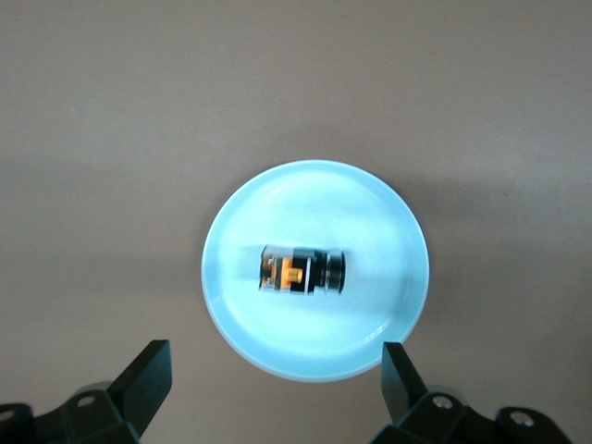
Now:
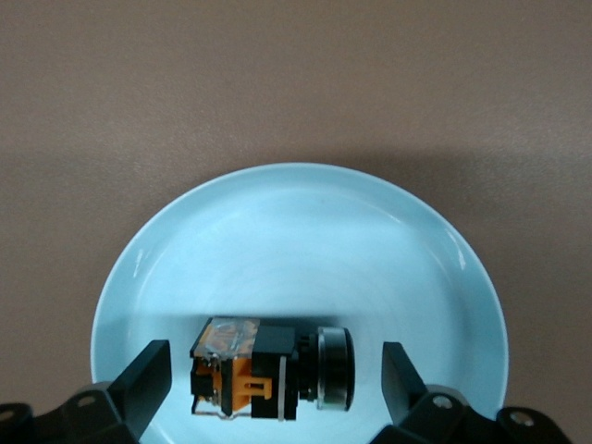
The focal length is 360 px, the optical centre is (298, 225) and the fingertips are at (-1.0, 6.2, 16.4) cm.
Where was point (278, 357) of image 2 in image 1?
[306, 259]
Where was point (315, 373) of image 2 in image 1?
[325, 272]
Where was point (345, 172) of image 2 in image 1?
[347, 167]
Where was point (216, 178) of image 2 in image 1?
[274, 167]
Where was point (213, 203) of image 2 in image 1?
[273, 180]
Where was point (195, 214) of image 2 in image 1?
[263, 185]
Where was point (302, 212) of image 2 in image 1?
[322, 188]
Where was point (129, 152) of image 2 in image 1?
[226, 150]
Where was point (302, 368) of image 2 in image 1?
[318, 269]
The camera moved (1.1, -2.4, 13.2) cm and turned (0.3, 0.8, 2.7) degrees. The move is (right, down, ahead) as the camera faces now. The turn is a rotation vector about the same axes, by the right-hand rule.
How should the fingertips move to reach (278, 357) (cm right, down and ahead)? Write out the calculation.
Match in image 1: (306, 259)
Lens distortion: small
With the camera's turn undone = (306, 259) rotated by (-0.3, -0.8, -2.7) degrees = (303, 261)
Parallax in y = 261 - 357 = -96 px
Pixels from centre = 261 - 225 = 36 px
Depth = (focal length * move down - pixels from centre * move ahead) / parallax = (360 * (-2.4) - 36 * 13.2) / (-96) = (-864 - 475.2) / (-96) = -1339.2 / (-96) = 14.0 cm
Right of the camera = (x - centre x) * depth / focal length = (278 - 298) * 14.0 / 360 = -0.8 cm
Down from the camera = (y - centre y) * depth / focal length = (357 - 225) * 14.0 / 360 = 5.1 cm
Offset = (right, down, depth) - fingertips = (-0.8, 5.1, 14.0) - (-1.0, 6.2, 16.4) = (0.2, -1.1, -2.4) cm
Would closing now pinch that exact spot? maybe
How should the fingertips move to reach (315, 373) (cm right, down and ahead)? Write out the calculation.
Match in image 1: (325, 272)
Lens distortion: small
With the camera's turn undone = (325, 272) rotated by (-0.3, -0.8, -2.7) degrees = (322, 273)
Parallax in y = 273 - 373 = -100 px
Pixels from centre = 273 - 225 = 48 px
Depth = (focal length * move down - pixels from centre * move ahead) / parallax = (360 * (-2.4) - 48 * 13.2) / (-100) = (-864 - 633.6) / (-100) = -1497.6 / (-100) = 15.0 cm
Right of the camera = (x - centre x) * depth / focal length = (315 - 298) * 15.0 / 360 = 0.7 cm
Down from the camera = (y - centre y) * depth / focal length = (373 - 225) * 15.0 / 360 = 6.2 cm
Offset = (right, down, depth) - fingertips = (0.7, 6.2, 15.0) - (-1.0, 6.2, 16.4) = (1.7, 0.0, -1.4) cm
Would closing now pinch that exact spot? yes
